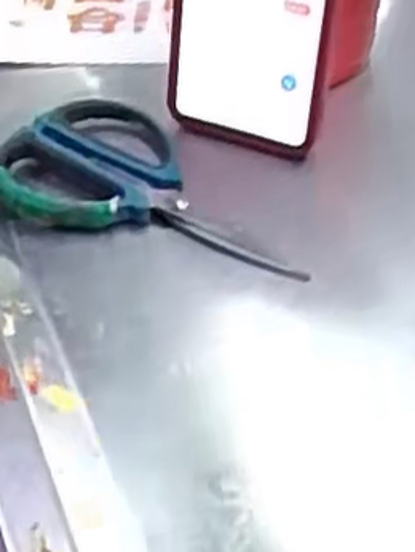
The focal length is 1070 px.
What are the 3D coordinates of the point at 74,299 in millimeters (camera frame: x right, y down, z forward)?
(-58, 10, 469)

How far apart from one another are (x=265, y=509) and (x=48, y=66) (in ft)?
1.064

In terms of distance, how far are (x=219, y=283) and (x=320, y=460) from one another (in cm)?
10.1

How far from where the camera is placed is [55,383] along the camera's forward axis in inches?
16.85

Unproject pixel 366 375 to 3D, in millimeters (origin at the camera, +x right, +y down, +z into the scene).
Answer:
(63, 40, 431)

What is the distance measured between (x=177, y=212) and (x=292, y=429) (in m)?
0.132

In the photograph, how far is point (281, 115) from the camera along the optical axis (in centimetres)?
53.3

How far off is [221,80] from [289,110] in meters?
0.038

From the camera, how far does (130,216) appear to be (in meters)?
0.502

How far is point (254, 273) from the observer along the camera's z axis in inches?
18.64

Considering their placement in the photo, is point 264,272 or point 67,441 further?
point 264,272

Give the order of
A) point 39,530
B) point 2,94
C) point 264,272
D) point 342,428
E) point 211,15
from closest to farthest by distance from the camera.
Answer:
point 39,530
point 342,428
point 264,272
point 211,15
point 2,94

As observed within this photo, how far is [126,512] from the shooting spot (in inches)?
15.02

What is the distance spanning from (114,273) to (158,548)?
14.9 centimetres

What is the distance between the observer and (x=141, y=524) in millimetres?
377

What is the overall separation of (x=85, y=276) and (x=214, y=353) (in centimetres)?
7.5

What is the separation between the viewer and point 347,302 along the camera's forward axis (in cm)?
46.4

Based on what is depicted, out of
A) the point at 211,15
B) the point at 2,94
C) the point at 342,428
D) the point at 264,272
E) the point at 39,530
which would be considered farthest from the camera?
the point at 2,94

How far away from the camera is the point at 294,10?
1.673ft

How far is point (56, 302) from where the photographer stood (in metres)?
0.467

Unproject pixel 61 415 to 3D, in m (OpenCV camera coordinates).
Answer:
(-0.058, 0.055, 0.420)

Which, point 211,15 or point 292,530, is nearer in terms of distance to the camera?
point 292,530

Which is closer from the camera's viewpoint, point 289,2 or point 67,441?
point 67,441
